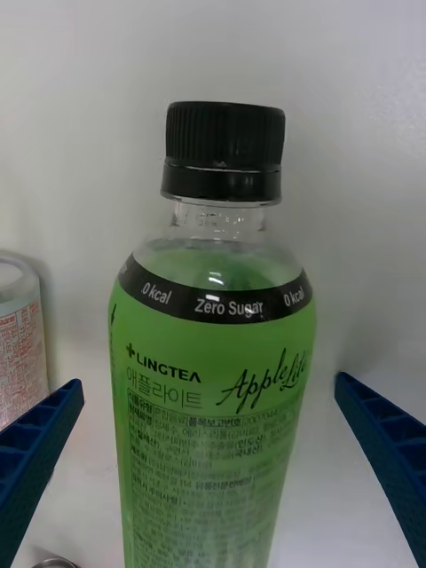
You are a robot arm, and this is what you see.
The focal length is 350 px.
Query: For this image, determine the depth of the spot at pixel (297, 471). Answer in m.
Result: 0.166 m.
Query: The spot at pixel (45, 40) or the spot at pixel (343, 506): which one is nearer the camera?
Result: The spot at pixel (45, 40).
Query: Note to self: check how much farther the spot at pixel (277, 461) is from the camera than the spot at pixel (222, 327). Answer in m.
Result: 0.024 m.
